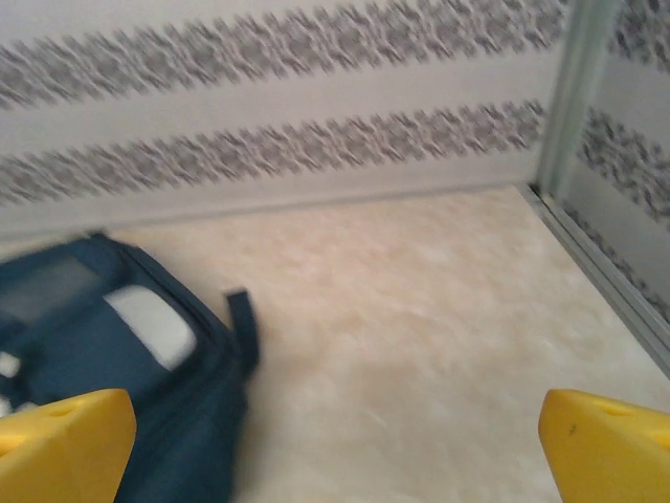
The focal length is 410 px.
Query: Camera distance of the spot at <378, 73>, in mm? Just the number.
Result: 523
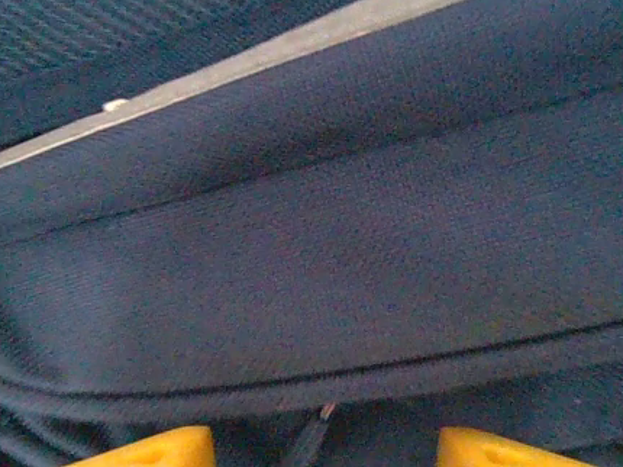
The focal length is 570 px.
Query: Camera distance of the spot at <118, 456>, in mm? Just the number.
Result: 78
